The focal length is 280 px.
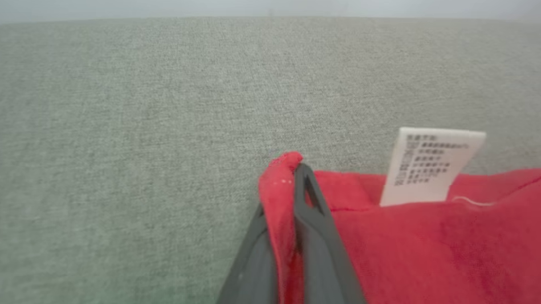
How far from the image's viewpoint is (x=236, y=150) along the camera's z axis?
0.128m

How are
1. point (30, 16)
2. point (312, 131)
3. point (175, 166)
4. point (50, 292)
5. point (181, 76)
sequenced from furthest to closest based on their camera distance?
point (30, 16) > point (181, 76) > point (312, 131) > point (175, 166) > point (50, 292)

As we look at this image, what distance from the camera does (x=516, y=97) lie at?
187 mm

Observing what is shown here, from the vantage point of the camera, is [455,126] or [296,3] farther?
[296,3]

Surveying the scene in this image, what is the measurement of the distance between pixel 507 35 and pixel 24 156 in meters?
0.411

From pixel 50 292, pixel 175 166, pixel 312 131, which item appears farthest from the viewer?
pixel 312 131

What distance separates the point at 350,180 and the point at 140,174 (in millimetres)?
89

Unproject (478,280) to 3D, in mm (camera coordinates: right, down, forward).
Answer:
(73, 45, 88)

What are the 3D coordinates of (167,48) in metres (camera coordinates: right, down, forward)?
(-0.066, -0.067, 0.183)

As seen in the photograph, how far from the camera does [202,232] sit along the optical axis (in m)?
0.101

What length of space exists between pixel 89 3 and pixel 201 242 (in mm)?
360

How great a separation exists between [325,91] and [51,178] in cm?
14.0

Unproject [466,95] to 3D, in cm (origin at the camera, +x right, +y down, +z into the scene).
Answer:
(13.5, -3.9, 18.1)

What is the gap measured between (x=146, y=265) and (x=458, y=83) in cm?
22.1

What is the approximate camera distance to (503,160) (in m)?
0.141

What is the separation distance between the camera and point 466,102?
0.575 feet

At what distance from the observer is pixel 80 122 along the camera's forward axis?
0.132 metres

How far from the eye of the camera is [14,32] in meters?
0.186

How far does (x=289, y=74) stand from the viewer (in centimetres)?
17.4

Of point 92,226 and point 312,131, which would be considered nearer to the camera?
point 92,226

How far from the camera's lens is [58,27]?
0.194 meters

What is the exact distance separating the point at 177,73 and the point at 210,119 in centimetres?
4.5

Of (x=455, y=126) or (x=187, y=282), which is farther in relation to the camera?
(x=455, y=126)
